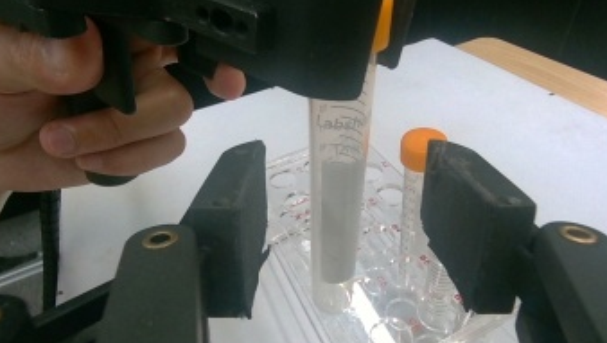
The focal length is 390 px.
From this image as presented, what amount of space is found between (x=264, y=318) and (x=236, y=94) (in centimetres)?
16.3

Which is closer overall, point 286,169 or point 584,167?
point 286,169

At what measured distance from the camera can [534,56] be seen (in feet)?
1.692

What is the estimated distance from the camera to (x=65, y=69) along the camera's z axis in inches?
3.96

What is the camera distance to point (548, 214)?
0.931 feet

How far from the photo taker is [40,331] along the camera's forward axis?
61mm

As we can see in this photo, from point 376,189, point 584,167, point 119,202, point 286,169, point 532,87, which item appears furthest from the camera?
point 532,87

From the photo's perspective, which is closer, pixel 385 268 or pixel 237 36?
pixel 237 36

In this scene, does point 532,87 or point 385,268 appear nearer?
point 385,268

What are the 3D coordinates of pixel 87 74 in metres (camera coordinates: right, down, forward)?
(-0.056, -0.025, 0.103)

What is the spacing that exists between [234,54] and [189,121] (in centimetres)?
38.6

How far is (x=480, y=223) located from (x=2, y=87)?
14.5 cm

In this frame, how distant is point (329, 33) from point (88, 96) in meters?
0.114

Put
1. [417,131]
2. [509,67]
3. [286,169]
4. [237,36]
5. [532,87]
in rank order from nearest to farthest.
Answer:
[237,36], [417,131], [286,169], [532,87], [509,67]

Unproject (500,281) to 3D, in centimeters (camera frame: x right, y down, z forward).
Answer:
(3.8, 2.1, 7.3)

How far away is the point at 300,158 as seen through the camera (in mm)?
261

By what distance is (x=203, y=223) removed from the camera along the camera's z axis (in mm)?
77

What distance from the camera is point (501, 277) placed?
73 mm

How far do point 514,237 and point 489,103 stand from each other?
38.3 centimetres

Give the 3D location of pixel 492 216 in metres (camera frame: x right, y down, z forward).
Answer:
(0.034, 0.008, 0.069)

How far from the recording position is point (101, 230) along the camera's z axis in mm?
331

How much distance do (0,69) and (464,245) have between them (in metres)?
0.137

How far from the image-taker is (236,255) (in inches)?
3.03
